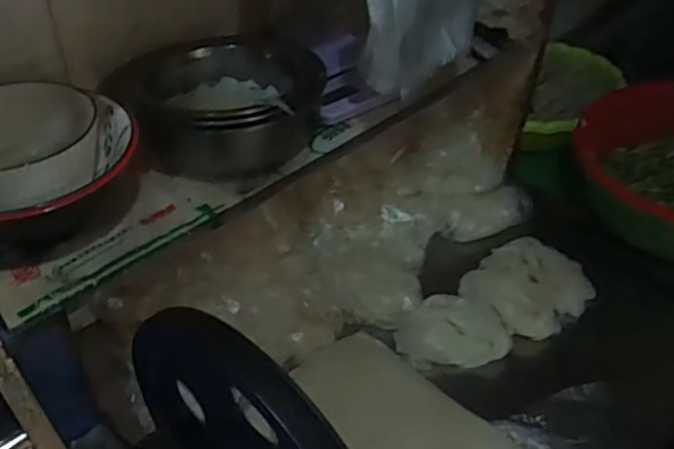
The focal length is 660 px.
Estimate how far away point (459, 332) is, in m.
0.820
